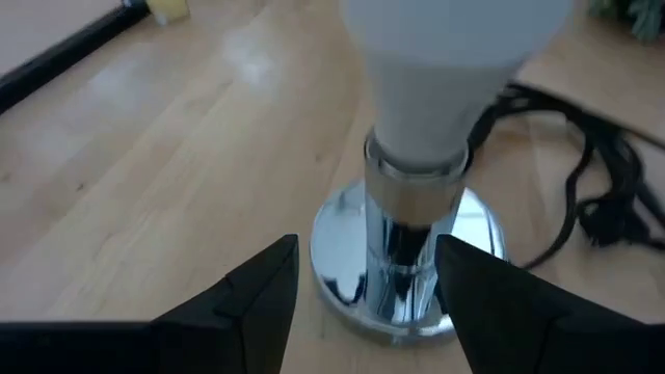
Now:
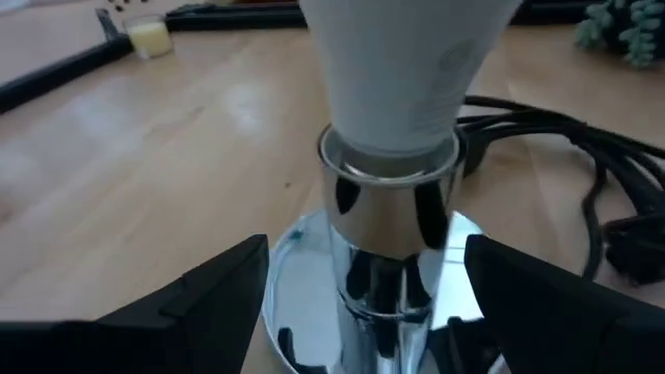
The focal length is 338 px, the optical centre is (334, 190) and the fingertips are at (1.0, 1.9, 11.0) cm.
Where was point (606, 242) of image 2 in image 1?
[578, 215]
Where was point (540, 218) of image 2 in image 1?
[533, 189]
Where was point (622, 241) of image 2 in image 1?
[590, 215]
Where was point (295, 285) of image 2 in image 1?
[334, 240]
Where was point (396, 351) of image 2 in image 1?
[409, 295]
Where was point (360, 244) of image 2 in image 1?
[390, 216]
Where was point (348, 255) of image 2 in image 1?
[381, 223]
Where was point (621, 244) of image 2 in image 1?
[589, 217]
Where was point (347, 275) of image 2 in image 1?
[378, 237]
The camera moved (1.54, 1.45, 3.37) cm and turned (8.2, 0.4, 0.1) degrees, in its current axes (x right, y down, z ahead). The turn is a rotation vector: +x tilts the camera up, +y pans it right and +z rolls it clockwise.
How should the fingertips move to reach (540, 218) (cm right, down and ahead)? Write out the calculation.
In image 1: (533, 189)
Lens distortion: small
With the camera's turn undone = (533, 189) rotated by (-8.2, -0.4, -0.1) degrees = (532, 237)
Parallax in y = 237 - 218 = 19 px
Pixels from centre = 237 - 190 = 47 px
Depth = (focal length * move down - pixels from centre * move ahead) / parallax = (338 * 1.45 - 47 * 3.37) / 19 = (490.1 - 158.39) / 19 = 331.71 / 19 = 17.5 cm
Right of the camera = (x - centre x) * depth / focal length = (540 - 334) * 17.5 / 338 = 10.7 cm
Down from the camera = (y - centre y) * depth / focal length = (218 - 190) * 17.5 / 338 = 1.4 cm
From the fingertips = (right, down, depth) - fingertips = (10.7, 1.4, 17.5) - (1.0, 1.9, 11.0) = (9.7, -0.5, 6.5) cm
Would closing now pinch that exact spot? no
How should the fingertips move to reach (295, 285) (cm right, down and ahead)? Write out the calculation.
In image 1: (334, 240)
Lens distortion: small
With the camera's turn undone = (334, 240) rotated by (-8.2, -0.4, -0.1) degrees = (332, 291)
Parallax in x = 332 - 295 = 37 px
Pixels from centre = 332 - 334 = -2 px
Depth = (focal length * move right - pixels from centre * move ahead) / parallax = (338 * 1.54 - (-2) * 3.37) / 37 = (520.52 - (-6.74)) / 37 = 527.26 / 37 = 14.3 cm
Right of the camera = (x - centre x) * depth / focal length = (295 - 334) * 14.3 / 338 = -1.7 cm
Down from the camera = (y - centre y) * depth / focal length = (285 - 190) * 14.3 / 338 = 4.0 cm
From the fingertips = (right, down, depth) - fingertips = (-1.7, 4.0, 14.3) - (1.0, 1.9, 11.0) = (-2.7, 2.1, 3.3) cm
Would closing now pinch that exact spot? no
